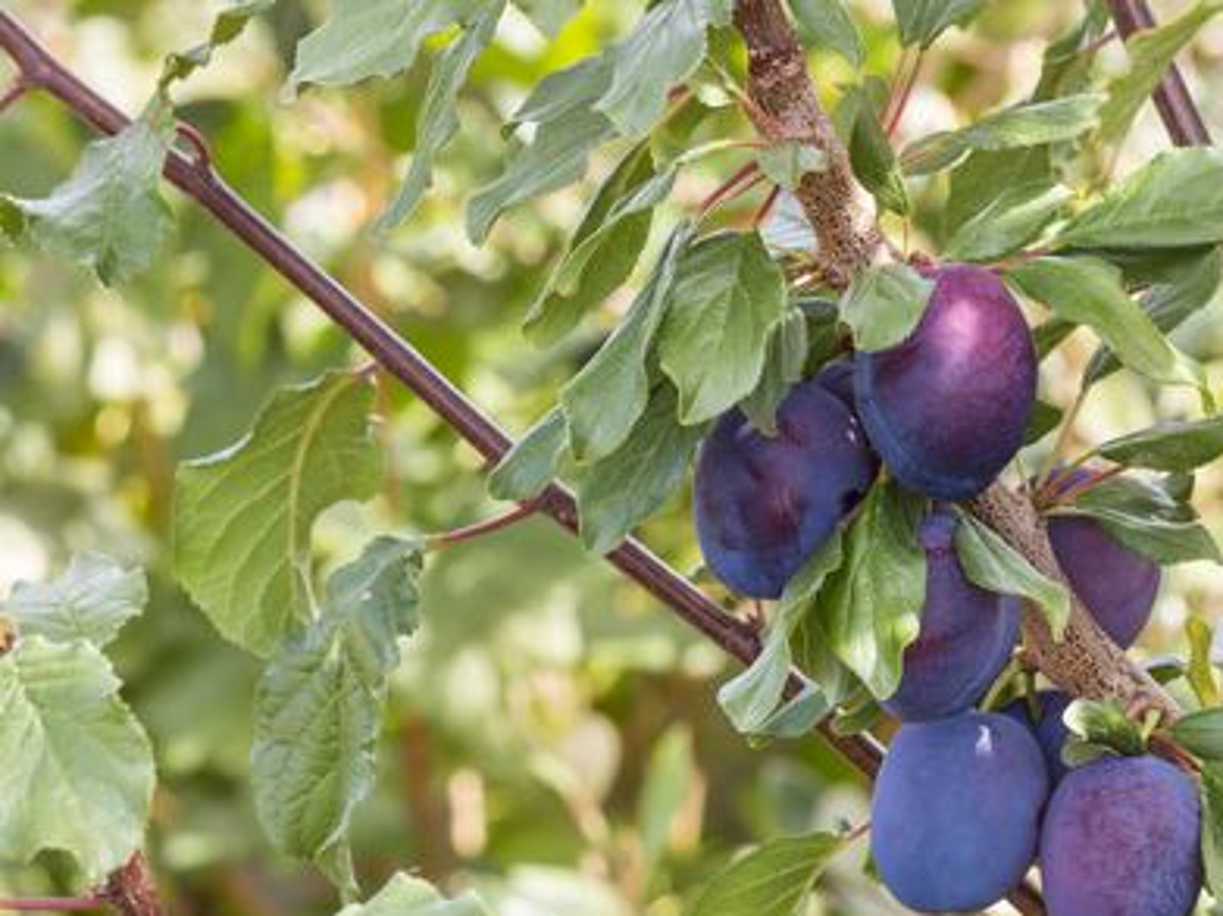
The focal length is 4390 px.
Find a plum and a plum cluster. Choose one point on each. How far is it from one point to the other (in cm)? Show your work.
Plum: at (952, 389), depth ≈ 84.5 cm
Plum cluster: at (964, 636), depth ≈ 86.8 cm
Gap in the image plane ≈ 4.8 cm
Depth gap = 86.8 − 84.5 = 2.3 cm
Distance = √(gap in the image plane² + depth gap²) = √(4.8² + 2.3²) = 5.3 cm
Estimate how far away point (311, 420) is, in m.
1.032
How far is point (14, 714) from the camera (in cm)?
86.9
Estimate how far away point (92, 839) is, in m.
0.855
